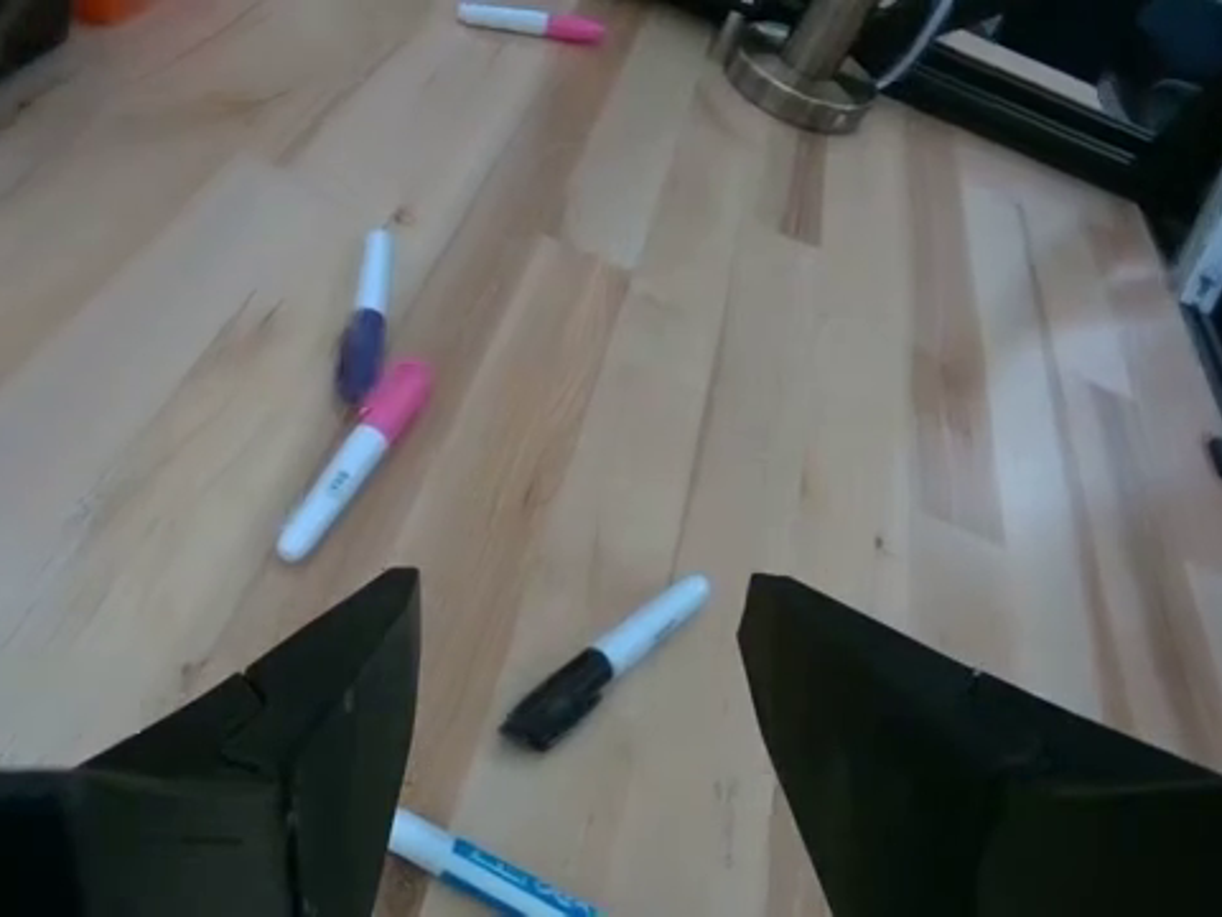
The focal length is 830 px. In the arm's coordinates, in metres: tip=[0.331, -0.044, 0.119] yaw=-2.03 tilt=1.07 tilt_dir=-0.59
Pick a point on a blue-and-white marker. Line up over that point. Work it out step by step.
Blue-and-white marker: pixel (469, 867)
Spot straight below the gripper: (442, 859)
Gap right in the picture ≈ 0.007 m
Gap up in the picture ≈ -0.001 m
Picture right, in the arm's axes = (cos(yaw), sin(yaw)) = (cos(-2.03), sin(-2.03)) = (-0.443, -0.896)
Picture up, in the arm's axes = (-sin(yaw), cos(yaw)) = (0.896, -0.443)
Move = gap right · picture right + gap up · picture up = 0.007 · (-0.443, -0.896) + (-0.001) · (0.896, -0.443) = (-0.004, -0.006) m
Goal = tip + move = (0.331, -0.044) + (-0.004, -0.006) = (0.327, -0.050) m
Length of the move = √((-0.004)² + (-0.006)²) = 0.007 m
Already lined up (within 0.02 m)? 0.007 < 0.02, so yes
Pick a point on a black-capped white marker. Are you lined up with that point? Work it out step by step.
Black-capped white marker: pixel (561, 701)
Spot straight below the gripper: (442, 859)
Gap right in the picture ≈ 0.031 m
Gap up in the picture ≈ 0.042 m
Picture right, in the arm's axes = (cos(yaw), sin(yaw)) = (cos(-2.03), sin(-2.03)) = (-0.443, -0.896)
Picture up, in the arm's axes = (-sin(yaw), cos(yaw)) = (0.896, -0.443)
Move = gap right · picture right + gap up · picture up = 0.031 · (-0.443, -0.896) + 0.042 · (0.896, -0.443) = (0.024, -0.046) m
Goal = tip + move = (0.331, -0.044) + (0.024, -0.046) = (0.355, -0.090) m
Length of the move = √(0.024² + (-0.046)²) = 0.052 m
Lined up (within 0.02 m)? 0.052 ≥ 0.02, so no
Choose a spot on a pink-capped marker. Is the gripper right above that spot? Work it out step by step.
Pink-capped marker: pixel (395, 398)
Spot straight below the gripper: (442, 859)
Gap right in the picture ≈ -0.024 m
Gap up in the picture ≈ 0.140 m
Picture right, in the arm's axes = (cos(yaw), sin(yaw)) = (cos(-2.03), sin(-2.03)) = (-0.443, -0.896)
Picture up, in the arm's axes = (-sin(yaw), cos(yaw)) = (0.896, -0.443)
Move = gap right · picture right + gap up · picture up = -0.024 · (-0.443, -0.896) + 0.140 · (0.896, -0.443) = (0.136, -0.041) m
Goal = tip + move = (0.331, -0.044) + (0.136, -0.041) = (0.467, -0.085) m
Length of the move = √(0.136² + (-0.041)²) = 0.142 m
Lined up (within 0.02 m)? 0.142 ≥ 0.02, so no
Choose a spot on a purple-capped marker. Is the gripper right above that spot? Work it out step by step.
Purple-capped marker: pixel (362, 345)
Spot straight below the gripper: (442, 859)
Gap right in the picture ≈ -0.038 m
Gap up in the picture ≈ 0.163 m
Picture right, in the arm's axes = (cos(yaw), sin(yaw)) = (cos(-2.03), sin(-2.03)) = (-0.443, -0.896)
Picture up, in the arm's axes = (-sin(yaw), cos(yaw)) = (0.896, -0.443)
Move = gap right · picture right + gap up · picture up = -0.038 · (-0.443, -0.896) + 0.163 · (0.896, -0.443) = (0.163, -0.038) m
Goal = tip + move = (0.331, -0.044) + (0.163, -0.038) = (0.494, -0.082) m
Length of the move = √(0.163² + (-0.038)²) = 0.167 m
Lined up (within 0.02 m)? 0.167 ≥ 0.02, so no
